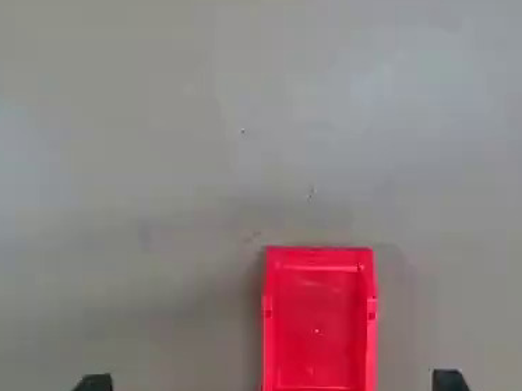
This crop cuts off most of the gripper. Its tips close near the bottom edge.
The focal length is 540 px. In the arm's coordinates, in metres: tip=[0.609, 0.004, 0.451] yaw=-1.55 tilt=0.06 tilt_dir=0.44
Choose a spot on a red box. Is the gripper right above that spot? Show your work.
Red box: at (320, 292)
Where the gripper would land: (310, 211)
Gap right in the picture ≈ 0.010 m
Gap up in the picture ≈ -0.087 m
Picture right, in the arm's axes = (cos(yaw), sin(yaw)) = (cos(-1.55), sin(-1.55)) = (0.021, -1.000)
Picture up, in the arm's axes = (-sin(yaw), cos(yaw)) = (1.000, 0.021)
Move = gap right · picture right + gap up · picture up = 0.010 · (0.021, -1.000) + (-0.087) · (1.000, 0.021) = (-0.087, -0.012) m
Goal = tip + move = (0.609, 0.004) + (-0.087, -0.012) = (0.522, -0.008) m
Length of the move = √((-0.087)² + (-0.012)²) = 0.088 m
Lined up (within 0.02 m)? 0.088 ≥ 0.02, so no
